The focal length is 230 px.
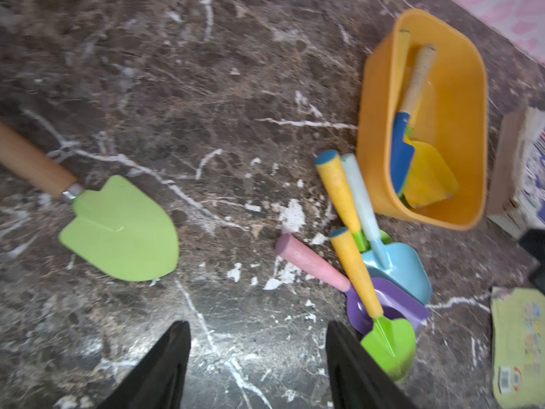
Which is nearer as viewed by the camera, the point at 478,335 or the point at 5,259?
the point at 5,259

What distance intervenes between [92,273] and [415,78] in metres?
0.42

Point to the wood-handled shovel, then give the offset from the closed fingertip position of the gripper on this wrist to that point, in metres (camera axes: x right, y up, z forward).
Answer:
(118, 230), offset (-0.137, 0.028, 0.108)

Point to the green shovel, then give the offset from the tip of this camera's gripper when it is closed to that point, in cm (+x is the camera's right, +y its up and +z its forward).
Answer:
(386,340), offset (13.9, -9.9, 18.3)

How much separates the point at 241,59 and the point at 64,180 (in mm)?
218

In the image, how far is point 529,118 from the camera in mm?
426

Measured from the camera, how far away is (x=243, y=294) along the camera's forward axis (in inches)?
9.77

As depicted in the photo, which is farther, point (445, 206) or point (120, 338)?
point (445, 206)

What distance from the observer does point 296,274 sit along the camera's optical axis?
0.27 m

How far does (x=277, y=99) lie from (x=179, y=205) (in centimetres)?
16.8

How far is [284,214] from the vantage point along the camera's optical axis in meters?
0.27

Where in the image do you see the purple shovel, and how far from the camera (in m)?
(395, 301), 0.294 m

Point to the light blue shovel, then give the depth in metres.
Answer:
[398, 266], 0.295 metres

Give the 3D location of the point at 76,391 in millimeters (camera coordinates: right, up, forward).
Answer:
(-170, -151, 187)

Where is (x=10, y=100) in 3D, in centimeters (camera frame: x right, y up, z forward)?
(-23.2, 8.6, 18.6)

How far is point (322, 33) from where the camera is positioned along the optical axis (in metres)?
0.32

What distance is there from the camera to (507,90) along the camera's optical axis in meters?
0.47

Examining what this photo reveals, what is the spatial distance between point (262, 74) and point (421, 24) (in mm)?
214

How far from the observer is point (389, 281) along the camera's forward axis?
288 mm

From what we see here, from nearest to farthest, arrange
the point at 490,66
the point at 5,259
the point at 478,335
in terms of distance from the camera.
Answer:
the point at 5,259 < the point at 478,335 < the point at 490,66

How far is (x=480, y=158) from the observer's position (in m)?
0.32
